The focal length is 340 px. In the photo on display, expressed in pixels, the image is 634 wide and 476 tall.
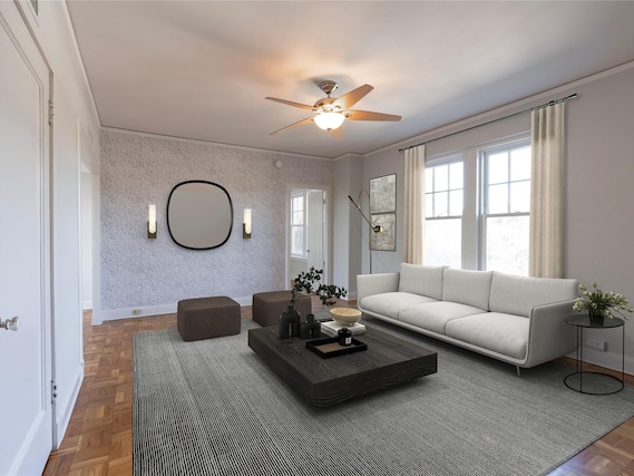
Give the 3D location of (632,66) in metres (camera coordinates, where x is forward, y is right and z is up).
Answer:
(2.95, 2.71, 1.48)

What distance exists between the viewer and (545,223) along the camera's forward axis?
3.50 metres

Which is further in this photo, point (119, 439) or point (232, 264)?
point (232, 264)

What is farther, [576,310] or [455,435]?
[576,310]

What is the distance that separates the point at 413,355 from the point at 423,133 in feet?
11.3

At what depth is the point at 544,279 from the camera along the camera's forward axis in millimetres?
3349

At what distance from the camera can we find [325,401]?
2.23m

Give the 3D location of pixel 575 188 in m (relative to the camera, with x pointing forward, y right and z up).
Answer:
(3.35, 2.53, 0.48)

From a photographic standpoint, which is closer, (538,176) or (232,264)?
(538,176)

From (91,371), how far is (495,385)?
347 centimetres

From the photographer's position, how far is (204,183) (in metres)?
5.40

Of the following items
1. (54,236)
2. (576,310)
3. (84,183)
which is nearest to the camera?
(54,236)

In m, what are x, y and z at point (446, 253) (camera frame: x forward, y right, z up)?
(4.81, 1.82, -0.22)

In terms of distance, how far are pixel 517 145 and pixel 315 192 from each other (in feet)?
13.0

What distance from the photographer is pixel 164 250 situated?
16.9 ft

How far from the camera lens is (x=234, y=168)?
18.5ft

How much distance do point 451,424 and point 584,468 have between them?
0.67m

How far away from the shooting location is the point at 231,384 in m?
2.76

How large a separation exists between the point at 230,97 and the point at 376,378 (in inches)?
123

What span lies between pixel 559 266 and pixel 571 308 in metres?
0.56

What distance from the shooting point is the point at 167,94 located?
3.59 m

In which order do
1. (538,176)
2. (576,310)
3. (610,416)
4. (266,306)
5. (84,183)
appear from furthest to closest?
(84,183), (266,306), (538,176), (576,310), (610,416)

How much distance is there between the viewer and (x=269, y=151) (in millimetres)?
5947
